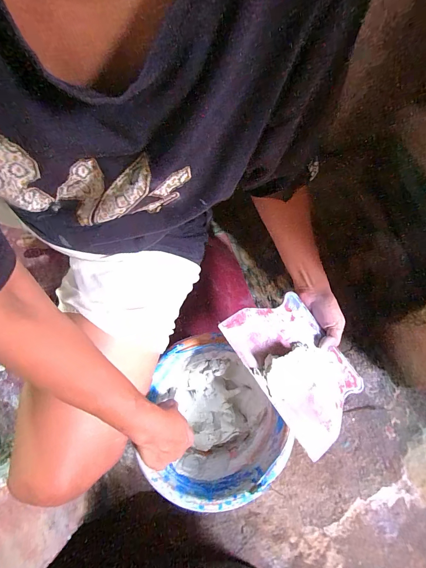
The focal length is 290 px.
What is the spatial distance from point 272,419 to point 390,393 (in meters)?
0.325

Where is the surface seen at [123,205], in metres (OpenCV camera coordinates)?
(-0.083, -0.072, 0.271)

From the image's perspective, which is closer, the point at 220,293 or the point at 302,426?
the point at 302,426

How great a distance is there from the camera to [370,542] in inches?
22.23

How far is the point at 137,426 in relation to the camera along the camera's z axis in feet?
1.138

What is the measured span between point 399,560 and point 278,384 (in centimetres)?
53.1

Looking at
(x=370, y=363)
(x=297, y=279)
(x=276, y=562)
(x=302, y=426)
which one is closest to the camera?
(x=302, y=426)

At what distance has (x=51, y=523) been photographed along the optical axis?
1.231 feet

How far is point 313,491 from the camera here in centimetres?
57.7

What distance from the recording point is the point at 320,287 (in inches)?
17.70

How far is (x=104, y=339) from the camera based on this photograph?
0.366 metres

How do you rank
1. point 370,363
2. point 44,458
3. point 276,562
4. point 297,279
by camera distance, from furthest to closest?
1. point 370,363
2. point 276,562
3. point 297,279
4. point 44,458

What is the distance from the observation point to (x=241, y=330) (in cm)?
42.1

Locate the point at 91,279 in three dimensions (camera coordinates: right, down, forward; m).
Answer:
(-0.168, -0.005, 0.404)

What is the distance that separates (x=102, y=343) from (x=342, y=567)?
2.099ft

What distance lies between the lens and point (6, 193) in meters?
0.245

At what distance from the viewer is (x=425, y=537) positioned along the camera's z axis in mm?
577

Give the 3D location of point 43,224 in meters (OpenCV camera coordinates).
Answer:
(-0.205, -0.071, 0.352)

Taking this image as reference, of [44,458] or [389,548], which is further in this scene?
[389,548]

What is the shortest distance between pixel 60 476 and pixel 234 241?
0.554 m

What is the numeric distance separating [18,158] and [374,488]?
31.41 inches

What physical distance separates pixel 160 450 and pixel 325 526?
43.7 cm

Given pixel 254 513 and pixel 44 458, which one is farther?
pixel 254 513
